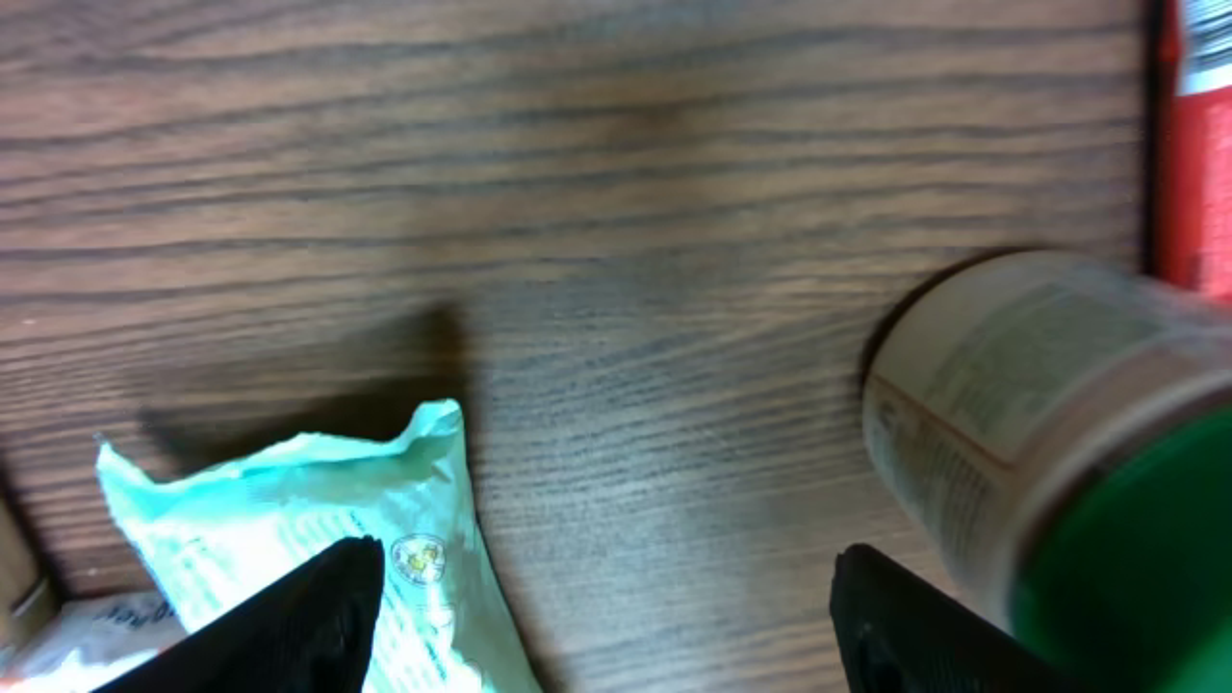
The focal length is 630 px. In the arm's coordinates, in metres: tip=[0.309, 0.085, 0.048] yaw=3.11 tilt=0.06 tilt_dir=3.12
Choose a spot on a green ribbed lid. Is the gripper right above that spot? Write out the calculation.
Green ribbed lid: pixel (1123, 590)
Going straight down, the gripper lands at: (597, 394)
Gap right in the image ≈ 0.067 m
Gap up in the image ≈ 0.008 m (measured in the arm's xy plane; from this camera angle, the point appears below the landing spot)
Image right, in the arm's axes = (cos(yaw), sin(yaw)) = (cos(3.11), sin(3.11)) = (-1.000, 0.032)
Image up, in the arm's axes = (-sin(yaw), cos(yaw)) = (-0.032, -1.000)
Move = gap right × image right + gap up × image up = 0.067 × (-1.000, 0.032) + 0.008 × (-0.032, -1.000) = (-0.067, -0.006) m
New position = tip + move = (0.309, 0.085) + (-0.067, -0.006) = (0.242, 0.079) m
Length of the move = √((-0.067)² + (-0.006)²) = 0.067 m
Lined up (within 0.02 m)? 0.067 ≥ 0.02, so no
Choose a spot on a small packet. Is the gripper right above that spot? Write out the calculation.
Small packet: pixel (108, 634)
Going straight down, the gripper lands at: (597, 394)
Gap right in the image ≈ -0.121 m
Gap up in the image ≈ -0.057 m
Image right, in the arm's axes = (cos(yaw), sin(yaw)) = (cos(3.11), sin(3.11)) = (-1.000, 0.032)
Image up, in the arm's axes = (-sin(yaw), cos(yaw)) = (-0.032, -1.000)
Move = gap right × image right + gap up × image up = -0.121 × (-1.000, 0.032) + (-0.057) × (-0.032, -1.000) = (0.123, 0.053) m
New position = tip + move = (0.309, 0.085) + (0.123, 0.053) = (0.432, 0.138) m
Length of the move = √(0.123² + 0.053²) = 0.134 m
Lined up (within 0.02 m)? 0.134 ≥ 0.02, so no
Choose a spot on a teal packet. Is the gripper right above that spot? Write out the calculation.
Teal packet: pixel (228, 526)
Going straight down, the gripper lands at: (597, 394)
Gap right in the image ≈ -0.077 m
Gap up in the image ≈ -0.016 m
Image right, in the arm's axes = (cos(yaw), sin(yaw)) = (cos(3.11), sin(3.11)) = (-1.000, 0.032)
Image up, in the arm's axes = (-sin(yaw), cos(yaw)) = (-0.032, -1.000)
Move = gap right × image right + gap up × image up = -0.077 × (-1.000, 0.032) + (-0.016) × (-0.032, -1.000) = (0.078, 0.014) m
New position = tip + move = (0.309, 0.085) + (0.078, 0.014) = (0.387, 0.099) m
Length of the move = √(0.078² + 0.014²) = 0.079 m
Lined up (within 0.02 m)? 0.079 ≥ 0.02, so no
